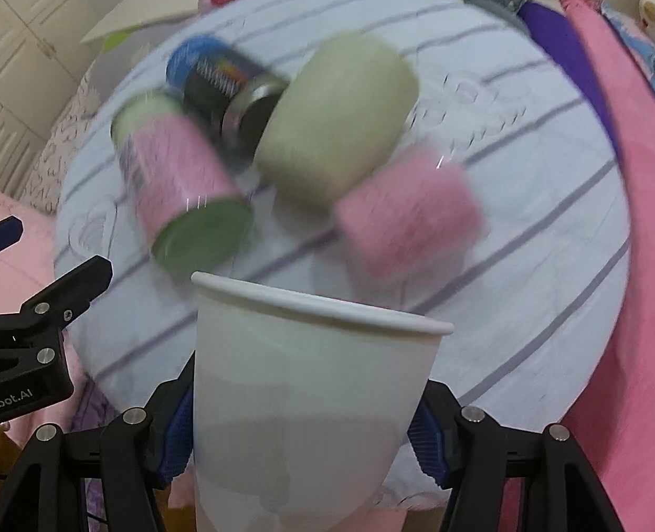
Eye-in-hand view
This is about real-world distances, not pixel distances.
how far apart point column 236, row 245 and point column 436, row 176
0.122m
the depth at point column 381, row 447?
0.078m
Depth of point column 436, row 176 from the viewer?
0.138m
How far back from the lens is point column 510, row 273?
0.176m
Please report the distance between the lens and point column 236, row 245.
0.194m
